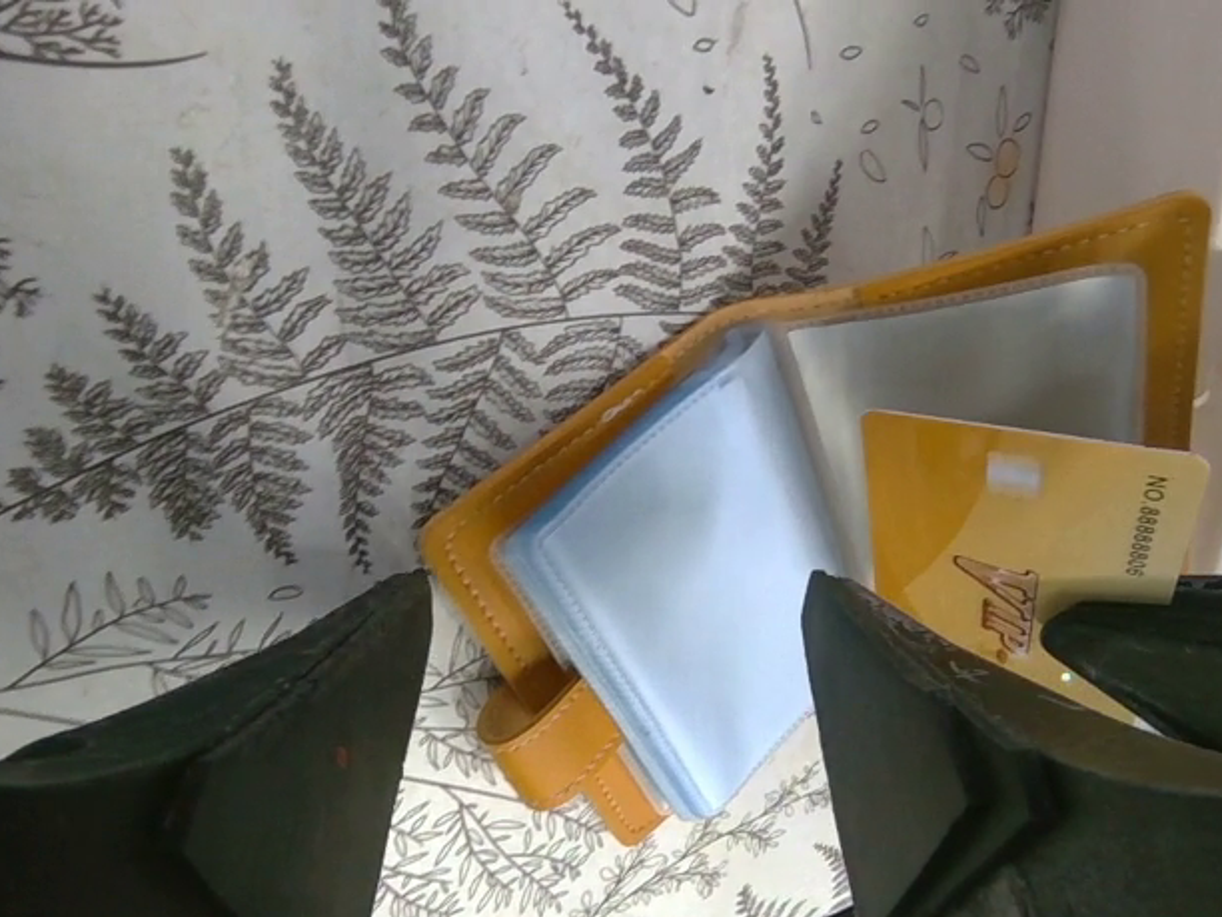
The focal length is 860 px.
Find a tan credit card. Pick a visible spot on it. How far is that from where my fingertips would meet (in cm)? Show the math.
Where the fingertips would meet: at (620, 597), depth ≈ 14.9 cm
Tan credit card: at (1031, 520), depth ≈ 15.3 cm
Forward = object depth - fingertip depth = 15.3 - 14.9 = 0.4 cm
Right of the fingertips ≈ 7.3 cm
Down from the fingertips ≈ -1.3 cm
Total distance = √(forward² + right² + down²) = √(0.4² + 7.3² + (-1.3)²) = 7.4 cm
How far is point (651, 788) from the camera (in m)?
0.19
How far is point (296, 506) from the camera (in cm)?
13.5
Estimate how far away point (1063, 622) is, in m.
0.16
